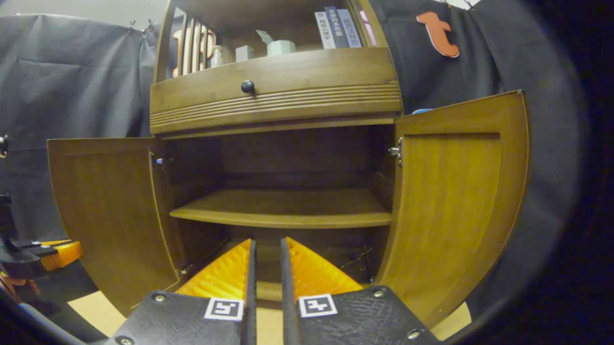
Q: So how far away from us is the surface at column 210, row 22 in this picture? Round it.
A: 24 in
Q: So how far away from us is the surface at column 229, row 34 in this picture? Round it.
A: 27 in
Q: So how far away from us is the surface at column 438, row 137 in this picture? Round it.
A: 9 in
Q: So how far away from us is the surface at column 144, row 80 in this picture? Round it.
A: 26 in
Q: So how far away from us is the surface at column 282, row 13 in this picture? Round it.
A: 24 in
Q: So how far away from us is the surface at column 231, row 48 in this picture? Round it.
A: 27 in
